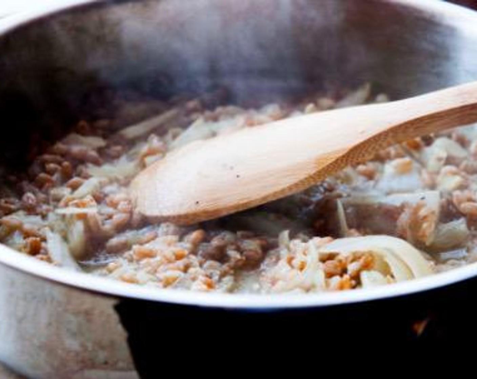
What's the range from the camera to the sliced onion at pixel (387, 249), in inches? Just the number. 18.4
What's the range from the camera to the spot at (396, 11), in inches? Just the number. 22.7
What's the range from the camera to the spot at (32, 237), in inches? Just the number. 19.9
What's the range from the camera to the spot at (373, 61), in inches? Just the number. 23.8
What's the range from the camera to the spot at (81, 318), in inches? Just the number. 14.7
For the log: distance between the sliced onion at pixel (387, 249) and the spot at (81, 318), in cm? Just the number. 15.0
